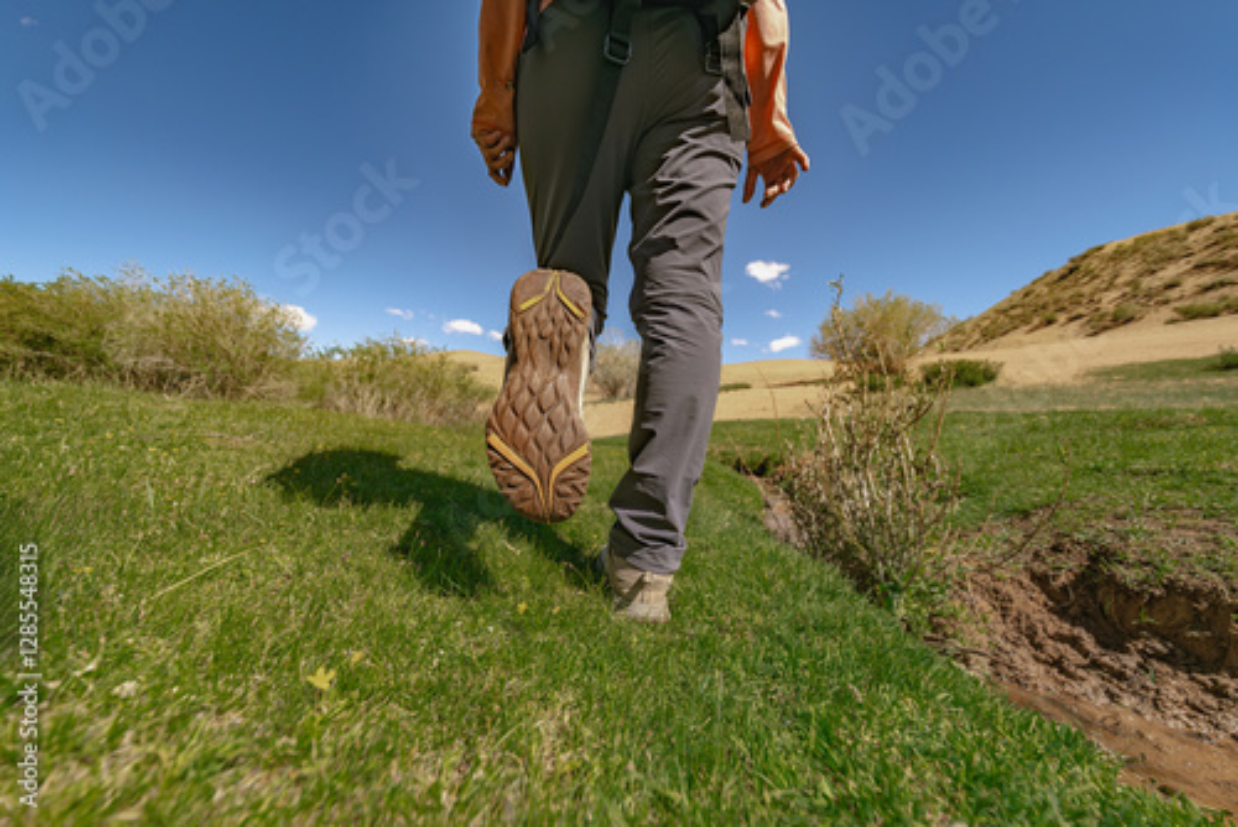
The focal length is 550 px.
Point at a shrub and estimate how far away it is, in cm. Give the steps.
Position in the image: (880, 486)
Edge pixels: (838, 283), (909, 625)
Size in the image = √((909 - 838)² + (625 - 283)²) = 349 px
True size ≈ 69.1 cm
Depth = focal length · true size / size in the image = 550 · 69.1 / 349 = 108.9 cm
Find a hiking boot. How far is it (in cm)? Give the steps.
Position in the image: (543, 397)
Edge pixels: (538, 521), (550, 271)
Size in the image = √((550 - 538)² + (521 - 271)²) = 250 px
True size ≈ 29.2 cm
Depth = focal length · true size / size in the image = 550 · 29.2 / 250 = 64.2 cm
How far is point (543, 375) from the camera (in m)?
0.662
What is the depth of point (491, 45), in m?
0.779
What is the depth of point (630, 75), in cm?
72.5
